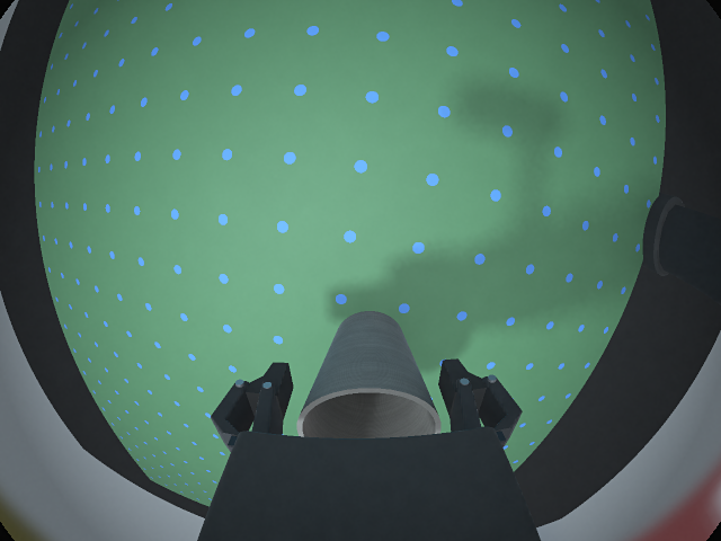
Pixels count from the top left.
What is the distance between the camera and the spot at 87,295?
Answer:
22 cm.
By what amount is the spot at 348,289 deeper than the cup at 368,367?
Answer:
7 cm.
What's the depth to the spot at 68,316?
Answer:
23 cm.
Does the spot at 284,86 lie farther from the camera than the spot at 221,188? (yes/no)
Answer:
No.
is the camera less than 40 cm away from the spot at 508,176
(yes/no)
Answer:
Yes.
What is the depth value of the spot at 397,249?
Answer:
19 cm.
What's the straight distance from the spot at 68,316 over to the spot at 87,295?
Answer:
10 cm.
